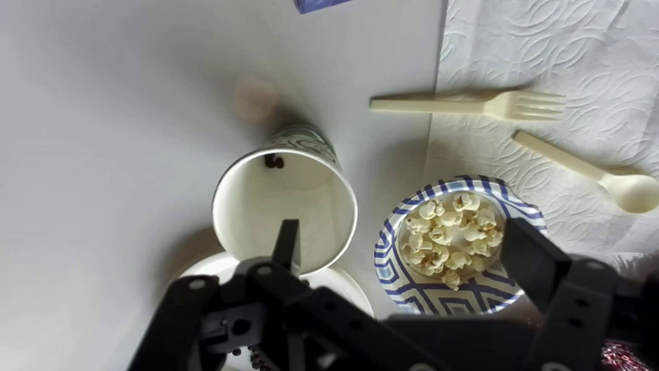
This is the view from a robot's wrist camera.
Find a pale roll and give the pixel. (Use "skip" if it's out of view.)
skip
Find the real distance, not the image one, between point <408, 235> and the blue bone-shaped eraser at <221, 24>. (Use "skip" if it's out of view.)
skip
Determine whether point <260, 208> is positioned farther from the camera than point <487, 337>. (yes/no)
yes
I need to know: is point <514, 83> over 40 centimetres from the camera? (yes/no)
no
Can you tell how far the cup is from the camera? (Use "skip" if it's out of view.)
32.3 centimetres
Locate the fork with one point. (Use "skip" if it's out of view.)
<464, 105>
